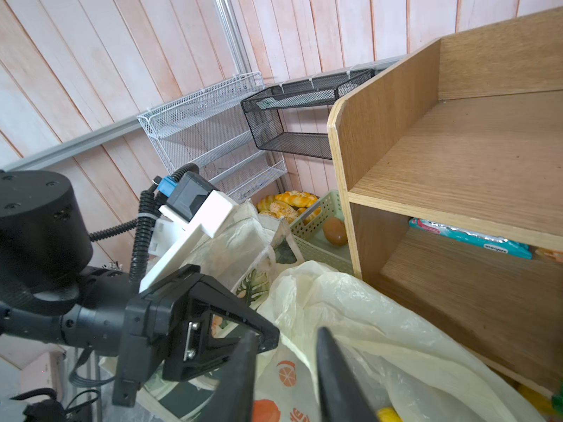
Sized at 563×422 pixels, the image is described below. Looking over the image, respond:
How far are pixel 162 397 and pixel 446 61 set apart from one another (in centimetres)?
57.8

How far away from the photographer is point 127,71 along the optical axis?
1.947ft

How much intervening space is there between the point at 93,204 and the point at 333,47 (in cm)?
68.8

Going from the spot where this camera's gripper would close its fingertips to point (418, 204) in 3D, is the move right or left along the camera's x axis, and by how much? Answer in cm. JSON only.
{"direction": "right", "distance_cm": 11.2}

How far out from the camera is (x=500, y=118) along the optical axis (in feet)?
0.836

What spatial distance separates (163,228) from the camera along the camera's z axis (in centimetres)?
18.7

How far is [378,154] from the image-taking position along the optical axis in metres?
0.262

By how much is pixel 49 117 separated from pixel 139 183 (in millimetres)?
219

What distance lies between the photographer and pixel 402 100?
27.6 cm

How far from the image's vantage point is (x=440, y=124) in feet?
0.953

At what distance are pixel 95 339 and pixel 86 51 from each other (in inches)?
25.50

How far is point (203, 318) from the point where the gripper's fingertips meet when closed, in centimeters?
10.7

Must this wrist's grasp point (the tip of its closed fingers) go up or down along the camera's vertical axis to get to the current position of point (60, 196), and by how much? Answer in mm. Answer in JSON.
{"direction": "up", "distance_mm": 58}

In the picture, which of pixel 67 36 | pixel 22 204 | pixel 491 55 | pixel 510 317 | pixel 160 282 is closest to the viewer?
pixel 22 204

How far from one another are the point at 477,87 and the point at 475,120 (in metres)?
0.081

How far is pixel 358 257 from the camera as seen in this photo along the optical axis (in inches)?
11.12

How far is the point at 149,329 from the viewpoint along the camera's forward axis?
0.152m

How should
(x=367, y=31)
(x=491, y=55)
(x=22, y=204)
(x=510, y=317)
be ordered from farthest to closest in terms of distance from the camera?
(x=367, y=31), (x=491, y=55), (x=510, y=317), (x=22, y=204)

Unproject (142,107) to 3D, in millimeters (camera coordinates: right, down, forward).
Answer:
(-369, -259, 628)

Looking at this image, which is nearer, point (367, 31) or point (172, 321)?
point (172, 321)

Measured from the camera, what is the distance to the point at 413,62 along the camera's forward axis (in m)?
0.278

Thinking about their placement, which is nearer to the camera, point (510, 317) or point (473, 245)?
point (510, 317)

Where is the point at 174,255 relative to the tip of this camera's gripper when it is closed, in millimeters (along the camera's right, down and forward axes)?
(-79, -18, 82)

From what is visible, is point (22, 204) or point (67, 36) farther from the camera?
point (67, 36)

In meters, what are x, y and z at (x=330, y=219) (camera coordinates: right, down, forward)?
(0.136, 0.023, 0.653)

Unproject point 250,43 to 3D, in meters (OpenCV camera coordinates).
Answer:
(-0.095, -0.476, 0.705)

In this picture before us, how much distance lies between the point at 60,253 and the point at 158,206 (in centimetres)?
6.5
